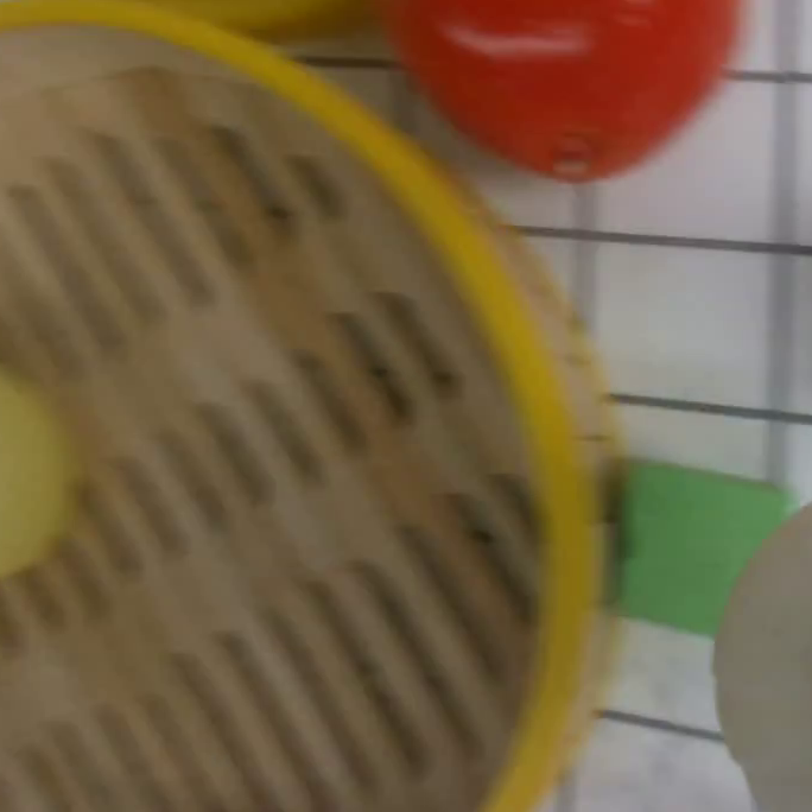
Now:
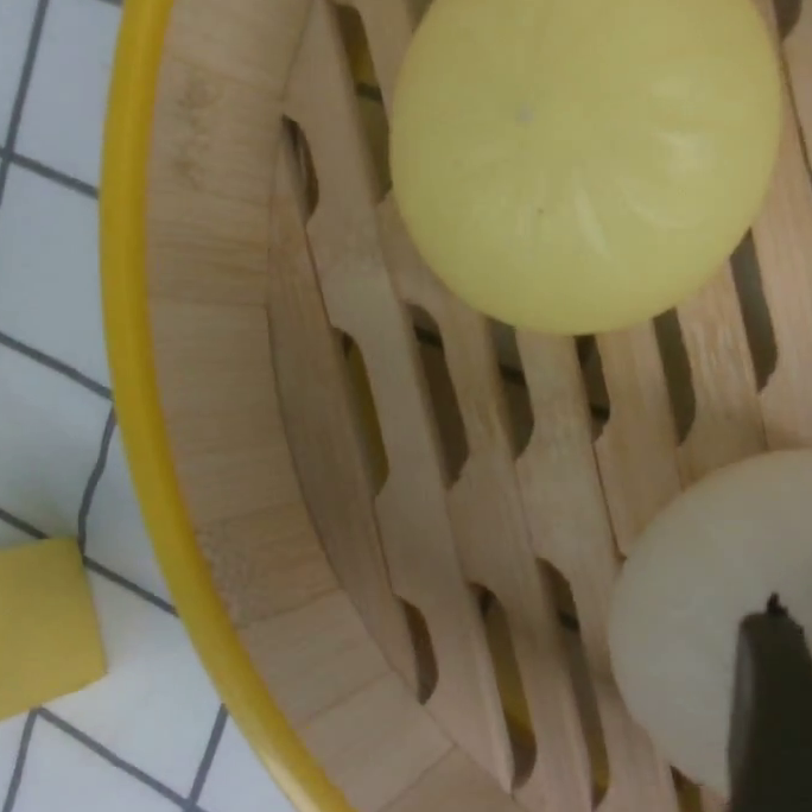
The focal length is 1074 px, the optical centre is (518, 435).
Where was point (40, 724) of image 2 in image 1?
out of view
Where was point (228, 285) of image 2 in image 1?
out of view
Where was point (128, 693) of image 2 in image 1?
out of view
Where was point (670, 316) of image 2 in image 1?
[93, 552]
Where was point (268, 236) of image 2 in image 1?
out of view
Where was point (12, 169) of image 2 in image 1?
out of view
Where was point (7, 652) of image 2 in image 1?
out of view
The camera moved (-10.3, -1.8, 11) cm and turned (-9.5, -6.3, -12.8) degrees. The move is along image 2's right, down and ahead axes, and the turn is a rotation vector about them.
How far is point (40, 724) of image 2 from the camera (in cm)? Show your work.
Match in image 1: out of view, so can't triangulate
Estimated depth: about 26.9 cm
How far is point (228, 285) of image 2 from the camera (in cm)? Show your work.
Match in image 1: out of view, so can't triangulate
Estimated depth: about 19.0 cm
